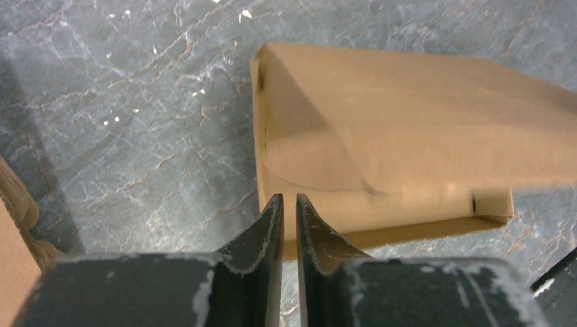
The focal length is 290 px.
**Question:** Point 259,276 or point 414,176: which one is nearer the camera?
**Answer:** Point 259,276.

**Question:** what is distance of point 342,196 to the camera
**Answer:** About 23.1 cm.

**Question:** Let me know how far beyond point 255,108 point 496,245 sits along the viewing direction.
**Answer:** About 6.6 cm.

**Question:** which one is more distant point 16,116 or point 519,254
**Answer:** Point 519,254.

**Question:** What's the distance between point 16,116 and point 414,176?
**Answer:** About 23.6 cm.

